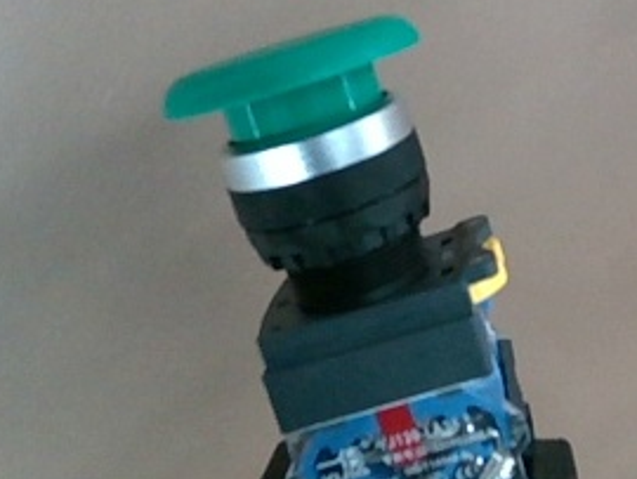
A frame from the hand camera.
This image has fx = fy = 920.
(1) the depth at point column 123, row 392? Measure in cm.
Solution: 35 centimeters
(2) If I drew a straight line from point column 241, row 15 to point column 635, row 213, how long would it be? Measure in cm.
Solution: 15 centimeters
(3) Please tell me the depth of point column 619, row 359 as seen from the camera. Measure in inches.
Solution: 14 inches
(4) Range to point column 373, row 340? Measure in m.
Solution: 0.14 meters
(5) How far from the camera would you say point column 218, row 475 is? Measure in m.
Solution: 0.37 meters
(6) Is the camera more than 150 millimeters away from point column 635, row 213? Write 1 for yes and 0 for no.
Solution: 1
